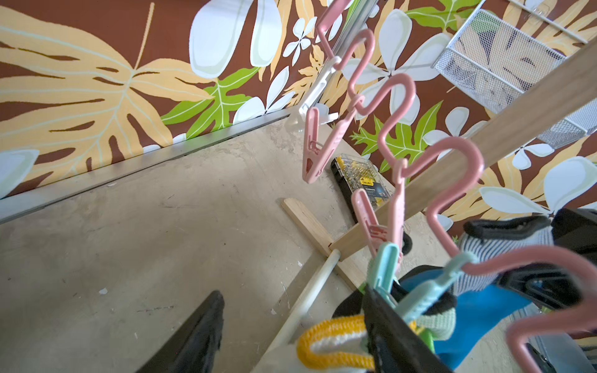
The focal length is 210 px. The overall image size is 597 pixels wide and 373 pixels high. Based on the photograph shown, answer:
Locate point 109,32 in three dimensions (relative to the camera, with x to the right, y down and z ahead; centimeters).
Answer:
(-16.5, -12.4, 18.3)

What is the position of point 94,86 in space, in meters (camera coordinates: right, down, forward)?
(-0.196, -0.088, 0.202)

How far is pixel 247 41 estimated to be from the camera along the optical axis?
31.6 centimetres

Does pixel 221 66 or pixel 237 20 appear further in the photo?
pixel 221 66

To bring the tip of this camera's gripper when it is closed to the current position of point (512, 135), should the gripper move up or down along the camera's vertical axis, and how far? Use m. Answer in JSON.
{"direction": "up", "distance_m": 0.085}

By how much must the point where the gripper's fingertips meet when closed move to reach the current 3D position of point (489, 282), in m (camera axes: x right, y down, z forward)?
(0.149, 0.022, 0.066)

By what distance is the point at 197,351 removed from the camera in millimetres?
70

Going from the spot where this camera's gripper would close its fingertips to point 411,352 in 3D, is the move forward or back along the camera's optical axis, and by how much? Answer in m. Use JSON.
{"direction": "back", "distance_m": 0.034}

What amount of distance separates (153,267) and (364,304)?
0.214 m

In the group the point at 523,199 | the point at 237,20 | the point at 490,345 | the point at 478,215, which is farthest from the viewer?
the point at 478,215

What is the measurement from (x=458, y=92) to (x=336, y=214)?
1.405ft

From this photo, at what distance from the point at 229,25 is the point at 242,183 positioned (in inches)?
8.03

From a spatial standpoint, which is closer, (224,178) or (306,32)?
(224,178)

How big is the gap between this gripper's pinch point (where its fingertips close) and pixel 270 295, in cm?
17.8

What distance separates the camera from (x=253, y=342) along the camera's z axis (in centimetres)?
21.7

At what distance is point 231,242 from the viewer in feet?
0.880

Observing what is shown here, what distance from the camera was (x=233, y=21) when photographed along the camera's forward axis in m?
0.273

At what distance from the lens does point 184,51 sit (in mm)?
249

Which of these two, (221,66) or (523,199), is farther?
(523,199)

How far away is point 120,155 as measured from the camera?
0.911 ft

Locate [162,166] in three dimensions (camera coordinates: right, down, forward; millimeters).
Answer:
(-183, -21, 284)

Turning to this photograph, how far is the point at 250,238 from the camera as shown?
28.4 cm

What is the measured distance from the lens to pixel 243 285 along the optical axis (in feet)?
0.804

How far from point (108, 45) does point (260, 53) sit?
0.728ft

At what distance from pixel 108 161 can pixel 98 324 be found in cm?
18.5

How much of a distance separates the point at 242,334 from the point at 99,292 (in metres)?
0.134

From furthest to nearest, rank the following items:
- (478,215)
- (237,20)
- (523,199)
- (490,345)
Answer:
(478,215)
(523,199)
(490,345)
(237,20)
